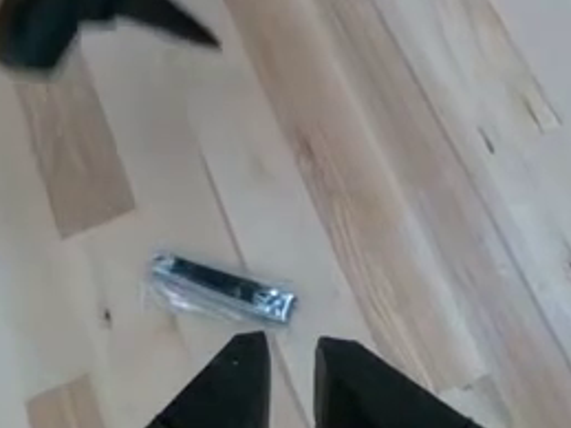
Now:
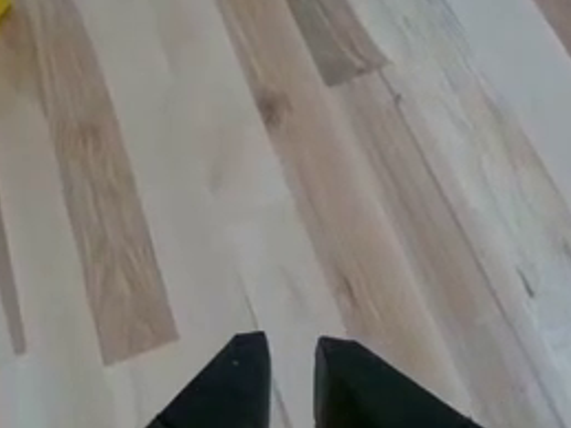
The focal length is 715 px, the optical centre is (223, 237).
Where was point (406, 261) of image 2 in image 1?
[367, 122]
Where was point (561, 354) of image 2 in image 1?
[520, 206]
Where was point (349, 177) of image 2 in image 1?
[307, 40]
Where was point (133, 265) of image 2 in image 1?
[85, 137]
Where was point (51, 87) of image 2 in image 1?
out of view
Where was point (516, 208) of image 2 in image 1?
[476, 66]
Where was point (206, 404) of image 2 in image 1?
on the gripper
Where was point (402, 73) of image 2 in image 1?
out of view
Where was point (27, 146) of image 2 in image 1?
out of view
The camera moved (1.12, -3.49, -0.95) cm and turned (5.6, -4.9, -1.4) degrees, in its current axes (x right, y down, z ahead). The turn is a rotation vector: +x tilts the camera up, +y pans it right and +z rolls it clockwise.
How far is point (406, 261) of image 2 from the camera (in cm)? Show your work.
In image 1: (367, 122)
Lens distortion: small
Corrected for the turn = (367, 122) rotated by (-5.6, 4.9, 1.4) degrees = (432, 195)
Shift in y = 195 - 261 = -66 px
Pixels from centre = 195 - 237 = -42 px
Depth = (focal length * move down - pixels from centre * move ahead) / shift = (715 * (-3.49) - (-42) * (-0.95)) / (-66) = (-2495.35 - 39.9) / (-66) = -2535.25 / (-66) = 38.4 cm
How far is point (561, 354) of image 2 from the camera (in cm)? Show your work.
In image 1: (520, 206)
Lens distortion: small
Corrected for the turn = (520, 206) rotated by (-5.6, 4.9, 1.4) degrees = (595, 284)
Shift in y = 284 - 354 = -70 px
Pixels from centre = 284 - 237 = 47 px
Depth = (focal length * move down - pixels from centre * move ahead) / shift = (715 * (-3.49) - 47 * (-0.95)) / (-70) = (-2495.35 - (-44.65)) / (-70) = -2450.7 / (-70) = 35.0 cm
